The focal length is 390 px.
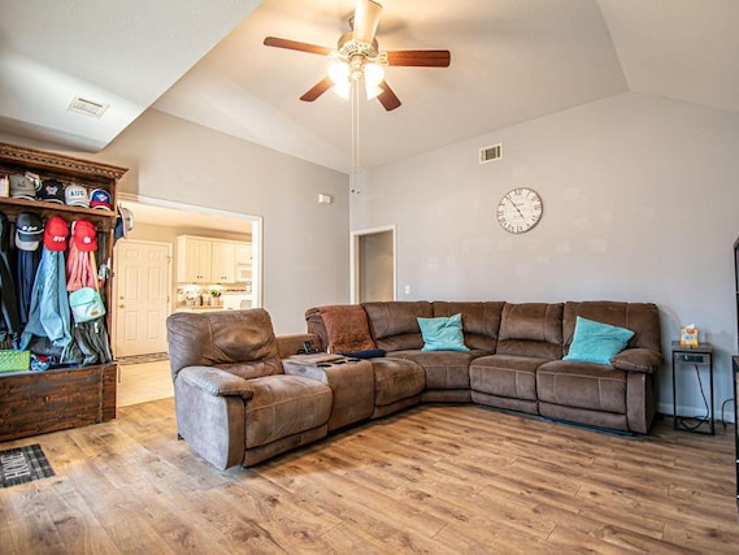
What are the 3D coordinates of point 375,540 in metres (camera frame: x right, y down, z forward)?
(0.03, 1.17, 1.75)

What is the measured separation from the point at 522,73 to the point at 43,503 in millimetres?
4557

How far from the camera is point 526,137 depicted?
437cm

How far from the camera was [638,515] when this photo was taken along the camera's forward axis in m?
1.86

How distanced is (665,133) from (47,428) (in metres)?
5.86

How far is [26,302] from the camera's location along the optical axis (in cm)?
332

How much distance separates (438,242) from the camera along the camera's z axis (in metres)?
5.19

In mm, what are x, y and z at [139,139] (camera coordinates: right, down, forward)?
(-2305, -1386, 4047)

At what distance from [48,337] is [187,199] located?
1814mm

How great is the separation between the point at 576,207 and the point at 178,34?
12.2 ft

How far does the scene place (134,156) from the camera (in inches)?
158

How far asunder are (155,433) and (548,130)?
4759 millimetres

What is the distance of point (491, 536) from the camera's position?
5.72 feet

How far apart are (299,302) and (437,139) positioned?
282cm

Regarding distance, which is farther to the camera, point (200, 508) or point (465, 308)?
point (465, 308)

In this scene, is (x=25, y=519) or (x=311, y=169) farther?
(x=311, y=169)

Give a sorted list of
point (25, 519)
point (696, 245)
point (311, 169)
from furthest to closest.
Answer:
point (311, 169)
point (696, 245)
point (25, 519)

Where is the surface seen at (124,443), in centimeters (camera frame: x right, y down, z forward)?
(-182, 124, 300)

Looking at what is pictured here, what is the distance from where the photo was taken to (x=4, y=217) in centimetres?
325

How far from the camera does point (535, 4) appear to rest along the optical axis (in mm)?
2620

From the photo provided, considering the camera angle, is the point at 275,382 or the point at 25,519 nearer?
the point at 25,519

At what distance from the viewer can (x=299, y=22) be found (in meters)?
2.97

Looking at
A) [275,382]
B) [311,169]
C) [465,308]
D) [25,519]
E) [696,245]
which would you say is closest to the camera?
[25,519]
